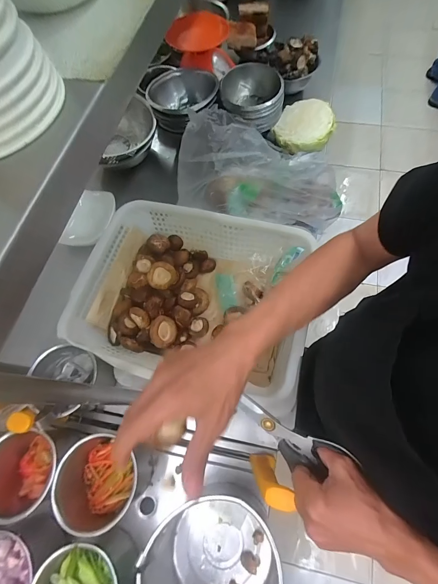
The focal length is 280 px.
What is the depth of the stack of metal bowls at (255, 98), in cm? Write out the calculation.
Edge pixels: (261, 63), (262, 133)
Physical size ≈ 17.4 cm
Size in the image = √((262 - 261)² + (133 - 63)²) = 70 px
Depth = focal length × physical size / size in the image = 280 × 17.4 / 70 = 69.6 cm
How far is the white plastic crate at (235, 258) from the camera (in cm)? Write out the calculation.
Edge pixels: (81, 270), (305, 340)
Physical size ≈ 43.7 cm
Size in the image = √((305 - 81)² + (340 - 270)²) = 235 px
Depth = focal length × physical size / size in the image = 280 × 43.7 / 235 = 52.1 cm
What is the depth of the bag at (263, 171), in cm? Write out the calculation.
Edge pixels: (177, 162), (340, 197)
Physical size ≈ 35.4 cm
Size in the image = √((340 - 177)² + (197 - 162)²) = 167 px
Depth = focal length × physical size / size in the image = 280 × 35.4 / 167 = 59.4 cm
